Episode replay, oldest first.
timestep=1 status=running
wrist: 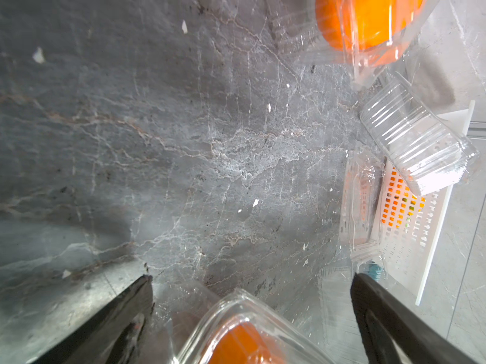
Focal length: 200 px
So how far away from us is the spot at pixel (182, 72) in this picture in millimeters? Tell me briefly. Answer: Its depth is about 103 millimeters.
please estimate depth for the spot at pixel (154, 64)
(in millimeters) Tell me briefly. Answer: Approximately 94 millimeters.
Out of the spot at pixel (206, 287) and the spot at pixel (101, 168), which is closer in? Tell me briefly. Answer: The spot at pixel (101, 168), by the look of it.
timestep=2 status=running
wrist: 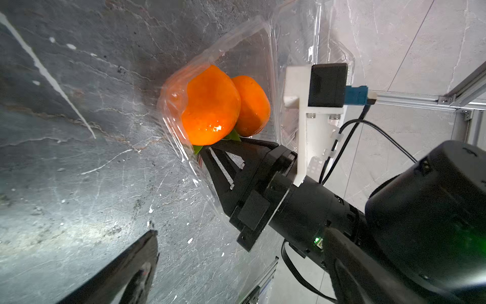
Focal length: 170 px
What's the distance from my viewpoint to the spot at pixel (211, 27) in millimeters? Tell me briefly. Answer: About 172 millimeters from the camera.
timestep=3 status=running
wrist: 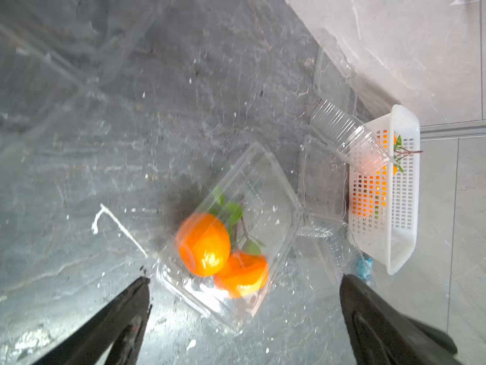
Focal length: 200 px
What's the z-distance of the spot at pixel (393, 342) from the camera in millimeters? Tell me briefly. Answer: Close to 65 millimeters.
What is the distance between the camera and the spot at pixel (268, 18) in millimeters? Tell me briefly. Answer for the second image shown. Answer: 255 millimeters from the camera.
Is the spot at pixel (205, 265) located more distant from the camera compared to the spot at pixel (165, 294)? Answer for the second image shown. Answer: Yes.
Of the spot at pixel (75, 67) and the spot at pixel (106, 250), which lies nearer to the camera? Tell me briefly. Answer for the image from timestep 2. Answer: The spot at pixel (75, 67) is closer.
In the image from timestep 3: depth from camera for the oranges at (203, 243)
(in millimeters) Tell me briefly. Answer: Roughly 203 millimeters.
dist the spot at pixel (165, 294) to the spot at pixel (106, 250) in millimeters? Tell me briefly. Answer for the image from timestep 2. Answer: Looks like 112 millimeters.
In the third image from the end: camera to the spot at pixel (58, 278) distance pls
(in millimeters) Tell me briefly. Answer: Around 90 millimeters.
